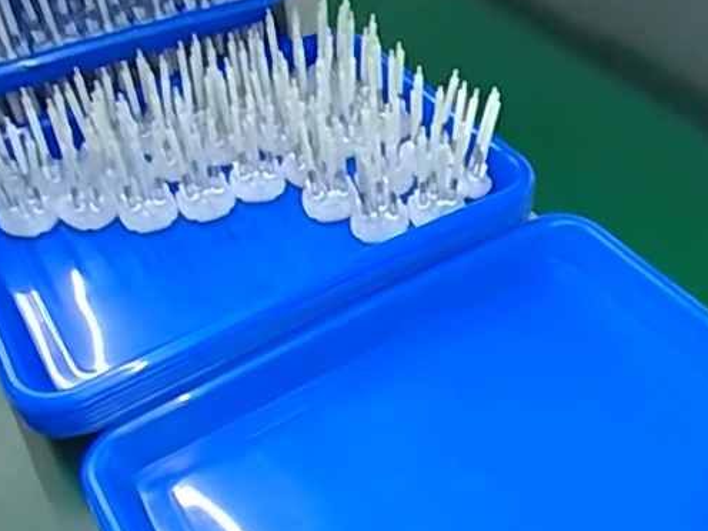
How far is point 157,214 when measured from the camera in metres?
0.518

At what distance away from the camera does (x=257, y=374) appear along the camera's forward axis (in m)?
0.441

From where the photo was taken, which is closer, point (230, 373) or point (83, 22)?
point (230, 373)

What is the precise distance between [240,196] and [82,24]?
0.183 meters

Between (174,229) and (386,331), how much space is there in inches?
6.02

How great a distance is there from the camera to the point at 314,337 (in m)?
0.453

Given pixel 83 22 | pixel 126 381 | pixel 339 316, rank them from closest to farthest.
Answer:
pixel 126 381 < pixel 339 316 < pixel 83 22

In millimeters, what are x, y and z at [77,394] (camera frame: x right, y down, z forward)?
(-137, 64, 399)

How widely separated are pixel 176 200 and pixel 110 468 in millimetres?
185

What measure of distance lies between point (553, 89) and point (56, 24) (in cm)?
50.3

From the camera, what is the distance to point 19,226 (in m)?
0.523

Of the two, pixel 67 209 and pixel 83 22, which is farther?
pixel 83 22

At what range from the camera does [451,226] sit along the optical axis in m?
0.485

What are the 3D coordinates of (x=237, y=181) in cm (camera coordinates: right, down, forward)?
(-7.6, -5.4, 53.1)

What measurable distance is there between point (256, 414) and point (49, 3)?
358mm

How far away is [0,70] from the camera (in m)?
0.530

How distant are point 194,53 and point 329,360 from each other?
234mm

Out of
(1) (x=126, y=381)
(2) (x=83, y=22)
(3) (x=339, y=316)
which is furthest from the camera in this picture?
(2) (x=83, y=22)

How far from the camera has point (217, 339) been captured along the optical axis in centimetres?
42.8

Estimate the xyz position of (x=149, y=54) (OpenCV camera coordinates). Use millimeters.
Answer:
(-143, -146, 574)

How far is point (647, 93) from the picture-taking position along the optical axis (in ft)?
2.889

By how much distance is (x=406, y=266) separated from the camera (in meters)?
0.474
